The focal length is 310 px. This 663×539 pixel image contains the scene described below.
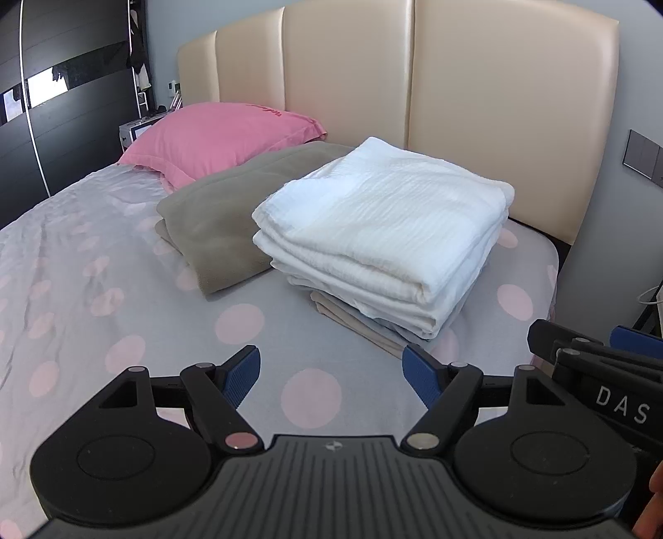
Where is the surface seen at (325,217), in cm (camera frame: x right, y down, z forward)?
(-0.7, -6.9, 34.7)

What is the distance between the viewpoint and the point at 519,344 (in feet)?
1.200

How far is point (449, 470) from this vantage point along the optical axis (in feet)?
0.165

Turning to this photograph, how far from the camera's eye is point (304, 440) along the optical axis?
0.200 ft

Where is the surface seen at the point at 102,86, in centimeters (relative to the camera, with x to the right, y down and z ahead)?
(-167.2, -140.6, 145.8)

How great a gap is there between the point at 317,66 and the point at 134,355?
865 millimetres

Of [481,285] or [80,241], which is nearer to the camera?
[481,285]

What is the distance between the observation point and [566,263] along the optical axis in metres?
0.644

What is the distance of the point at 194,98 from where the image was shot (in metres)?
1.277

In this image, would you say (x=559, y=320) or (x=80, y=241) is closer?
(x=80, y=241)

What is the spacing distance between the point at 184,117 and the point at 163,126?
0.087 meters

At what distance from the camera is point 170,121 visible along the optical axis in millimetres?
841

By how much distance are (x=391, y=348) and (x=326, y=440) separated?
316 mm

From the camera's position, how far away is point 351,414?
30.4cm

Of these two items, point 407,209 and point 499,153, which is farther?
point 499,153

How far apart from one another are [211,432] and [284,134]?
2.822ft

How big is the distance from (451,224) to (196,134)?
787 millimetres

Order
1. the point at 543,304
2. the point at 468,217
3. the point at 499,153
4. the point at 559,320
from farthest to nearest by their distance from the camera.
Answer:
the point at 559,320 > the point at 499,153 > the point at 543,304 > the point at 468,217

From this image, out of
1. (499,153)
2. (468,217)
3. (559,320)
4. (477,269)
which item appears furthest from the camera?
(559,320)

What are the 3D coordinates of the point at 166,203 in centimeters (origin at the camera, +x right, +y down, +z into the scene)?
(-32.8, -14.9, 54.2)

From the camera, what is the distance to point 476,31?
17.77 inches

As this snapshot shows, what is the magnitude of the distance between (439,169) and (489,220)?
4.71 inches

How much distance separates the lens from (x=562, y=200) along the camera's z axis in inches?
20.96
